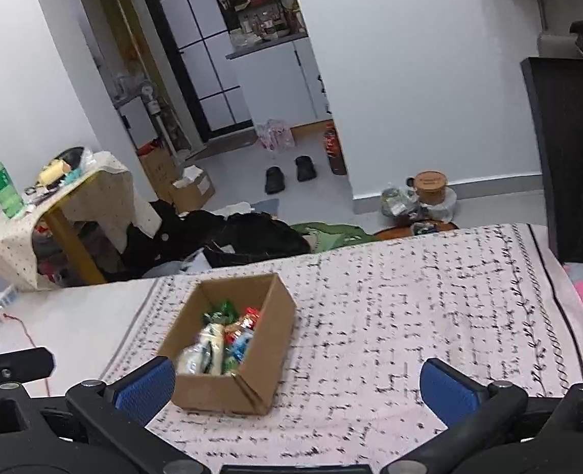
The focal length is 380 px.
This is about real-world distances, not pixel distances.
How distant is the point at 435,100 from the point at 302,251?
0.788 meters

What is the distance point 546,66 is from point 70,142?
1992mm

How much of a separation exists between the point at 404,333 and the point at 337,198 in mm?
1407

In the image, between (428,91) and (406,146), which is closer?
(428,91)

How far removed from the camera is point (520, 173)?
4.614 feet

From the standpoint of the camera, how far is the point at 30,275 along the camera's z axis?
2.914 feet

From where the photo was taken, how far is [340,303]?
58.9 centimetres

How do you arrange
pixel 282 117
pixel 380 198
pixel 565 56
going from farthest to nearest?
pixel 282 117 → pixel 380 198 → pixel 565 56

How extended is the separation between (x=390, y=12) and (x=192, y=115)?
8.242ft

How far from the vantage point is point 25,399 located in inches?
2.68

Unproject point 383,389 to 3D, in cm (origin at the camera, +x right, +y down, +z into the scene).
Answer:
(11.5, 18.9, 43.8)

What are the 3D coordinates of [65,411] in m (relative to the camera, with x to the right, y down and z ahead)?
(-0.055, 0.040, 0.073)

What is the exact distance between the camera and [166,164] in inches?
88.42

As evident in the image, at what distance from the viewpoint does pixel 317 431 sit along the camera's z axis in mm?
412

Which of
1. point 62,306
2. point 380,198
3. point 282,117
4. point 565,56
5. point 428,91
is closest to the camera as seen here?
point 565,56

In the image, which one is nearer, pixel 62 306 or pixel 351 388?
pixel 351 388

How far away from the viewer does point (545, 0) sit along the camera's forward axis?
0.965 meters

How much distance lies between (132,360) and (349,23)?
1.283 meters

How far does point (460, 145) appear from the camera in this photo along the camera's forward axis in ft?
4.655

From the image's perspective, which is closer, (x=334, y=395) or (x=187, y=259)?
(x=334, y=395)

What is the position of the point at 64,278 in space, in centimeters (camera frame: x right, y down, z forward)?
(-105.1, 17.4, 153.7)

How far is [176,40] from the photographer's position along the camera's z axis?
9.727 feet

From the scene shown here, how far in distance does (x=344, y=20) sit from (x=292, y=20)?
1442mm
